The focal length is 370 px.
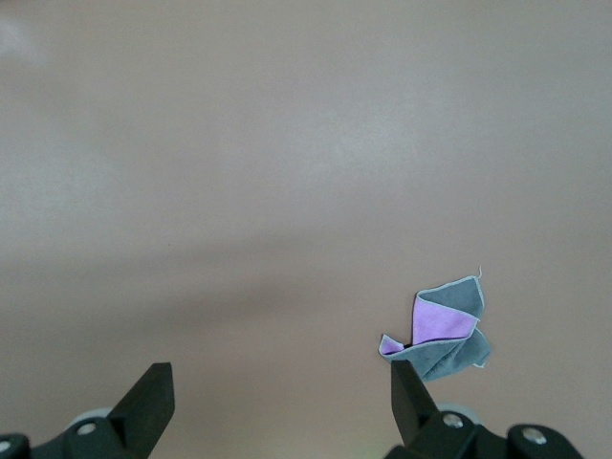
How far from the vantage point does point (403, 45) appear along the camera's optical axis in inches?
23.72

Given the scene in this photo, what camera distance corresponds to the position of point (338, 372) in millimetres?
677

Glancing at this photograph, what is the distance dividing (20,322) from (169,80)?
509mm

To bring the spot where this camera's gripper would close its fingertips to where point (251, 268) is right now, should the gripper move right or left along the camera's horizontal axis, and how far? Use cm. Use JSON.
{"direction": "left", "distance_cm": 9.0}

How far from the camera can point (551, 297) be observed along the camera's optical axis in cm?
66.3

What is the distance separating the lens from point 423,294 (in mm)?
656

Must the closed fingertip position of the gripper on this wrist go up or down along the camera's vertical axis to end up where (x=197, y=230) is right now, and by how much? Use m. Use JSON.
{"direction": "up", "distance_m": 0.060}

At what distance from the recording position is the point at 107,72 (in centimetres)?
60.7

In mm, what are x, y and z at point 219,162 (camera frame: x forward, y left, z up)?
(627, 151, 117)

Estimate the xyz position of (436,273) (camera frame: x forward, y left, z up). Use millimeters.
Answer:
(655, -227, -74)

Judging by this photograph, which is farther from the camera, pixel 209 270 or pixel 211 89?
pixel 209 270

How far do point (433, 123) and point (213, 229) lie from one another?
41.5 cm

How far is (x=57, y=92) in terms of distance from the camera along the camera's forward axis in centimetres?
61.1

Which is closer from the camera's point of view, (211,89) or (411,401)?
(411,401)

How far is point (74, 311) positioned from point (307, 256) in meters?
0.432

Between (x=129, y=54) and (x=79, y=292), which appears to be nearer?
(x=129, y=54)

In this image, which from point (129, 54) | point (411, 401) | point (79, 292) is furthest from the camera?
point (79, 292)

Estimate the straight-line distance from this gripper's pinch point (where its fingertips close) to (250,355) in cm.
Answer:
54.3

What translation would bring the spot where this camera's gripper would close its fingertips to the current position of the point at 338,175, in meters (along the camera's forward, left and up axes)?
(0.468, -0.061, 0.154)

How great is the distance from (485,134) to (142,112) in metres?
0.579

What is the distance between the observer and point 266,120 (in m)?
0.618

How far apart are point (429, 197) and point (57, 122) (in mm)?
644

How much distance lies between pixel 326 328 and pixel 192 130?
1.361 feet

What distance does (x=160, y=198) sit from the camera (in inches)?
25.01

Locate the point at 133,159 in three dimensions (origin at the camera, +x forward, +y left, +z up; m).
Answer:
(0.626, 0.298, 0.122)

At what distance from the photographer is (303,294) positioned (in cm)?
65.7

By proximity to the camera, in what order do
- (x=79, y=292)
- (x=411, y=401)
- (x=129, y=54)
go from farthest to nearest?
(x=79, y=292), (x=129, y=54), (x=411, y=401)
